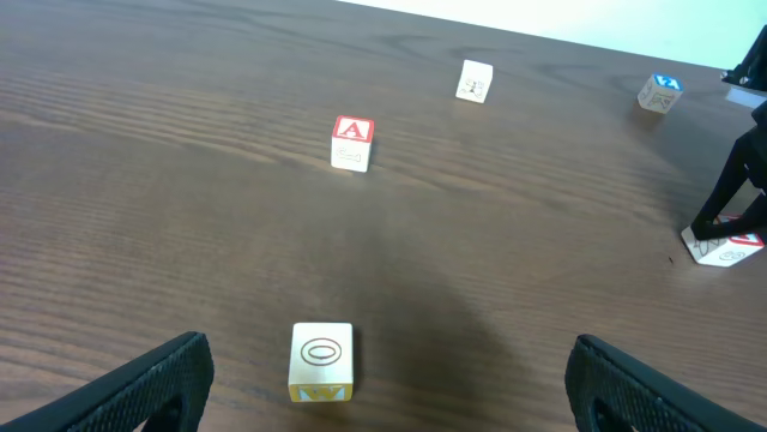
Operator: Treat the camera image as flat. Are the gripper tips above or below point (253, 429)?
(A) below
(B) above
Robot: B
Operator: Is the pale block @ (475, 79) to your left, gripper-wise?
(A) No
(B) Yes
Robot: A
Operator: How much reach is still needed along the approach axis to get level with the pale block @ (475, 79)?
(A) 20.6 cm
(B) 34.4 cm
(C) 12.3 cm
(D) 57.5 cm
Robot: B
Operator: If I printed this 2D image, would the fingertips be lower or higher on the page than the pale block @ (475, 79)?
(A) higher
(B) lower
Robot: B
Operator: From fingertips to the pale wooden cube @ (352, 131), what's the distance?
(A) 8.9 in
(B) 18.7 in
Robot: A
